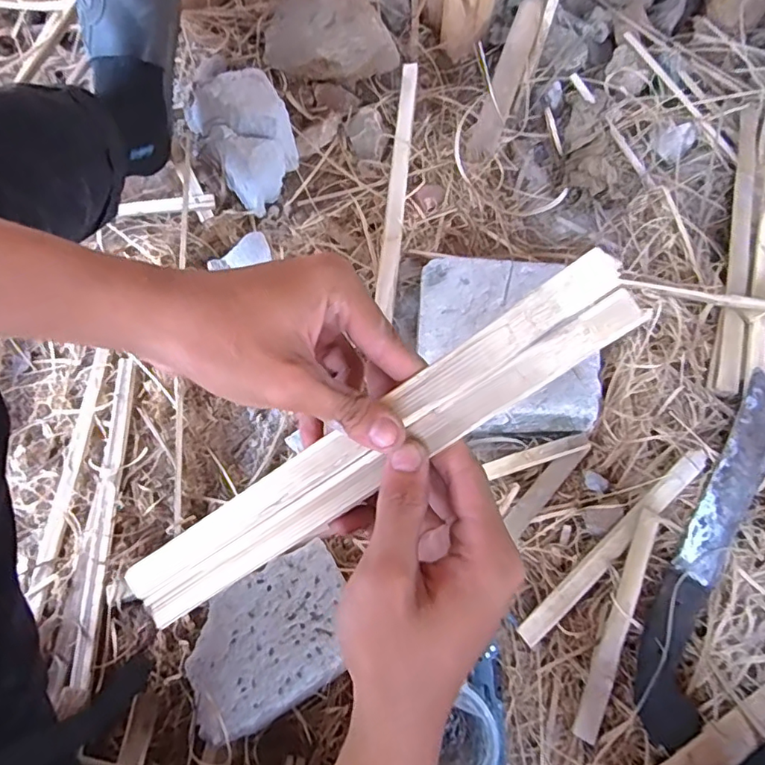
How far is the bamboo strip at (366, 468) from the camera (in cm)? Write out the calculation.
Opposite edges: (144, 602), (624, 290)
Physical size ~ 28.6 cm
Size in the image = sqrt((624 - 144)**2 + (602 - 290)**2) = 572 px
Focal length ~ 540 px
Depth = focal length * physical size / size in the image = 540 * 28.6 / 572 = 27.0 cm
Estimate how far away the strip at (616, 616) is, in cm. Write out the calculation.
Opposite edges: (648, 510), (583, 740)
Physical size ~ 22.3 cm
Size in the image = sqrt((648 - 583)**2 + (740 - 510)**2) = 239 px
Depth = focal length * physical size / size in the image = 540 * 22.3 / 239 = 50.4 cm
